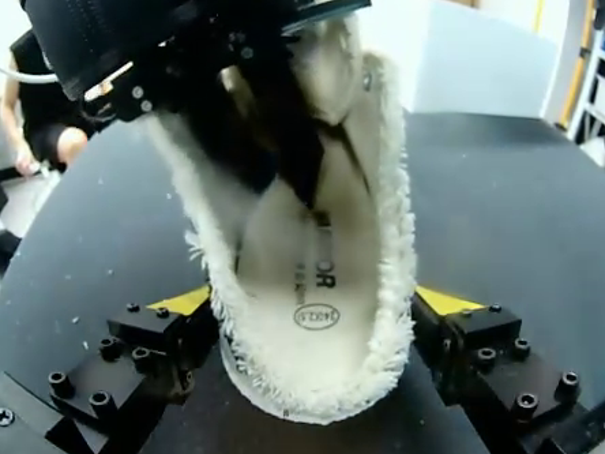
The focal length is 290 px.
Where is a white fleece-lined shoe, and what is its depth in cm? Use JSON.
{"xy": [311, 285], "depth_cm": 11.2}
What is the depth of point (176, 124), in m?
0.108
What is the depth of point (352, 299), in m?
0.108
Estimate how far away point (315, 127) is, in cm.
13.4
